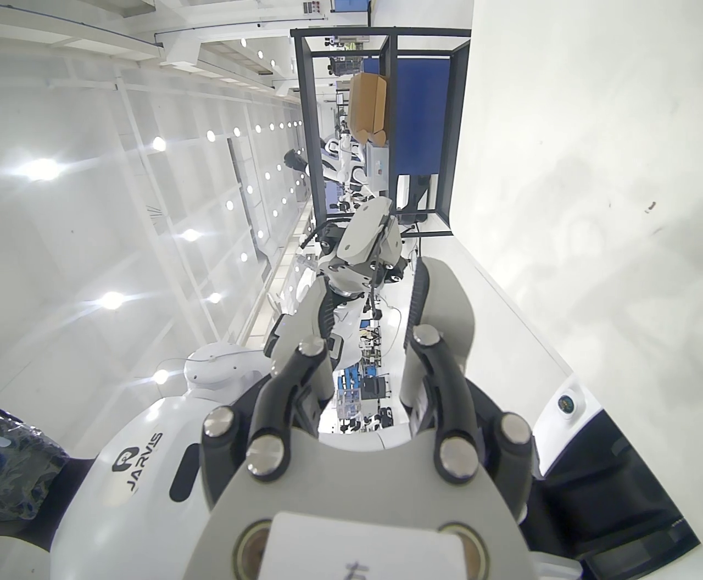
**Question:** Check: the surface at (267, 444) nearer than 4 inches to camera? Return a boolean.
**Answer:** true

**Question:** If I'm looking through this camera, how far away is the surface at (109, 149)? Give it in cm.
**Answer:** about 286.8 centimeters

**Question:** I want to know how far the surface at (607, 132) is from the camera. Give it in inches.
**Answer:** about 10.2 inches

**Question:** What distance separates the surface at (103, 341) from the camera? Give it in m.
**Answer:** about 2.782 meters

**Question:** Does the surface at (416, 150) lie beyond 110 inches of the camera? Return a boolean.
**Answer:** false

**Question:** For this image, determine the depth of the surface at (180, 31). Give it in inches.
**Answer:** about 133.4 inches

